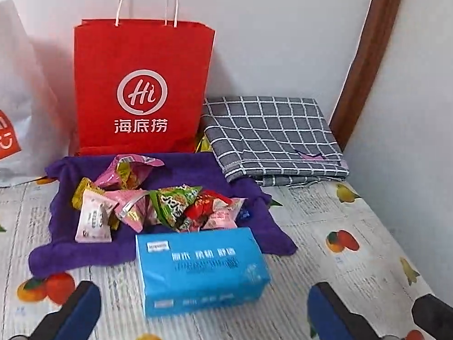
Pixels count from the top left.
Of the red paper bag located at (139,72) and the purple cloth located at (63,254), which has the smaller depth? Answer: purple cloth
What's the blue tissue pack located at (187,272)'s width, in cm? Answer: 9.7
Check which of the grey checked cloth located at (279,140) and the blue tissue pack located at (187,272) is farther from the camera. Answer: grey checked cloth
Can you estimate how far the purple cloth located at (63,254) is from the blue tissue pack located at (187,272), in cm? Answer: 16.6
